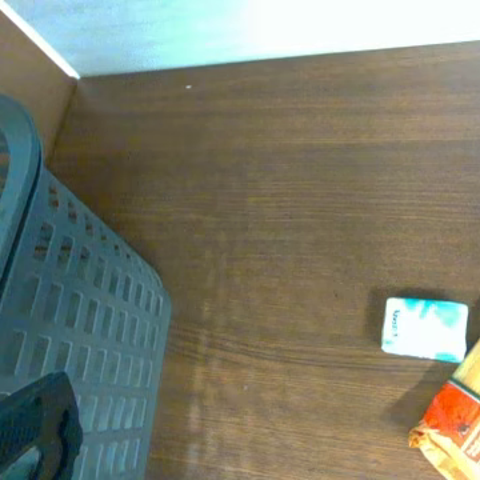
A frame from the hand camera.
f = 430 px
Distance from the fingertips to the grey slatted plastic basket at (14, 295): 22.2 cm.
